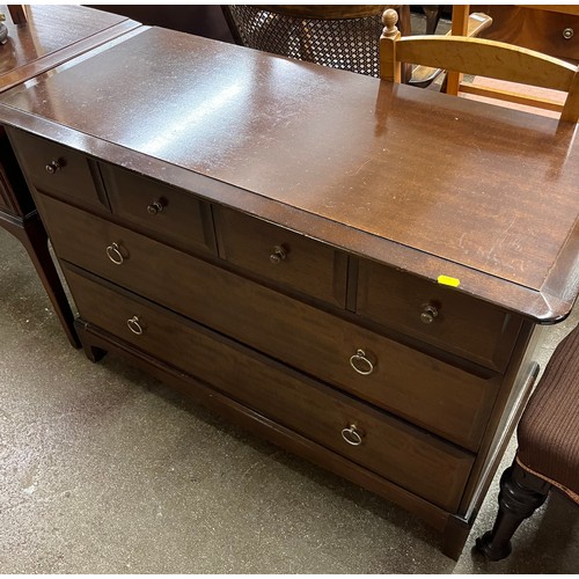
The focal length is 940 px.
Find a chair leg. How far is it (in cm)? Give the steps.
Pixel: (512, 510)
Edges: (488, 558), (530, 474)
Span in the image = √((530 − 488)² + (558 − 474)²) = 94 px
True span ≈ 23.0 cm
Depth = focal length × true span ÷ span in the image = 940 × 23.0 ÷ 94 = 230.0 cm
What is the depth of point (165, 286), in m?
2.521
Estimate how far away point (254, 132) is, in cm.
225.0
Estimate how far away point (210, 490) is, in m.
2.721
